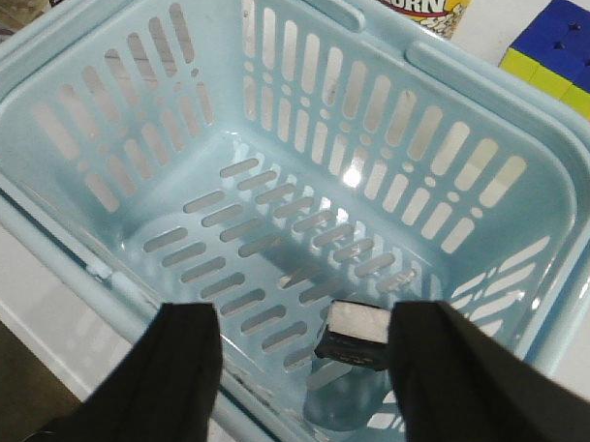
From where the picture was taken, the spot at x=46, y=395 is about 111.3 centimetres away.
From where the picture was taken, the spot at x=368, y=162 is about 37.3 centimetres away.
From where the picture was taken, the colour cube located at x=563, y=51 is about 40.1 centimetres away.
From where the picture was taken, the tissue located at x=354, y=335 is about 30.7 centimetres away.
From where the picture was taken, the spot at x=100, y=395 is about 8.1 centimetres away.
